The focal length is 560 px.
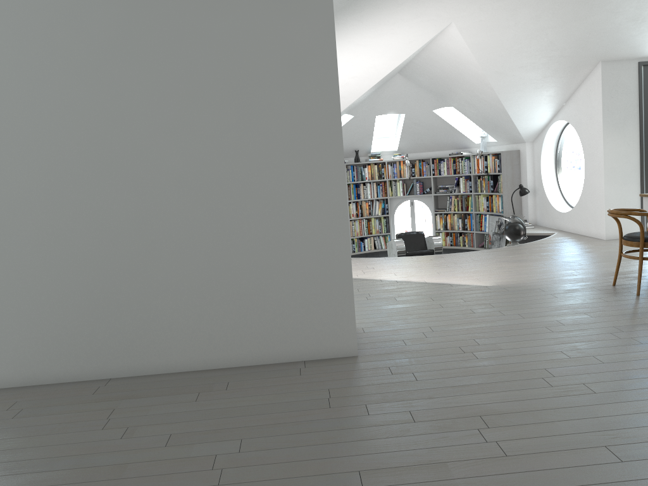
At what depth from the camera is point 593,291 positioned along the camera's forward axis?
200 inches

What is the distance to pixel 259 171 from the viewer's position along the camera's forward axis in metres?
3.66

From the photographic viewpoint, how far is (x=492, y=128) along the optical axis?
1021 centimetres

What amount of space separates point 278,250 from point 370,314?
1457mm

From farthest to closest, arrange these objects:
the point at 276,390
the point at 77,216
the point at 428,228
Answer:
the point at 428,228 → the point at 77,216 → the point at 276,390

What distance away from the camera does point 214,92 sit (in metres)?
3.60

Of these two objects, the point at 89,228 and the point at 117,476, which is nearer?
the point at 117,476

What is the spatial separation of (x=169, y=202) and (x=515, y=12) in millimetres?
4855

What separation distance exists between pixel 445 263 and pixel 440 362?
3.51m

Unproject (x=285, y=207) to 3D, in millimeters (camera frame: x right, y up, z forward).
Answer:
(-252, 125, 3692)

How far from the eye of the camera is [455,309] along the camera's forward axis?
482cm

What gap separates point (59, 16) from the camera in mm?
3499

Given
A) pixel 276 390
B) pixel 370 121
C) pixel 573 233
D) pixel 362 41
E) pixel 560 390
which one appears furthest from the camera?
pixel 370 121

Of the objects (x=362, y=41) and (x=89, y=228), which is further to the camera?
(x=362, y=41)

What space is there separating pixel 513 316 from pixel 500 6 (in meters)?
3.73

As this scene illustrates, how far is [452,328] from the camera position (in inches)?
169

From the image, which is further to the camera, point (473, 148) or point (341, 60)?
point (473, 148)

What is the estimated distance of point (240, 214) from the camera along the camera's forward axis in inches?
145

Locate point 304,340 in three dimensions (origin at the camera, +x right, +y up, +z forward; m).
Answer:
(-0.13, -0.77, 3.79)

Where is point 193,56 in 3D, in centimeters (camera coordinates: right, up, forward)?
(-83, 108, 357)

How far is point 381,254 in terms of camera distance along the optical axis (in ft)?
39.5

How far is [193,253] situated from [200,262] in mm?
77

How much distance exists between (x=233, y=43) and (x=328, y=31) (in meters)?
0.61
